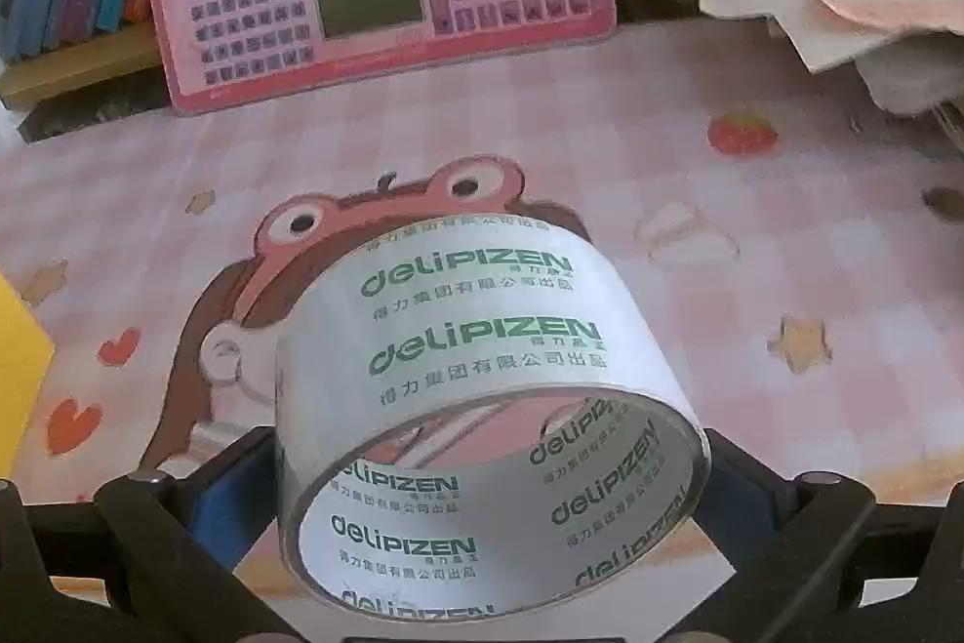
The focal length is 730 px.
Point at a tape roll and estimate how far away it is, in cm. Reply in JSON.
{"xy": [518, 463], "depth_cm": 14.8}
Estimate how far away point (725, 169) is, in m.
0.343
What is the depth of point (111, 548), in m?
0.079
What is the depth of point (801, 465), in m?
0.226
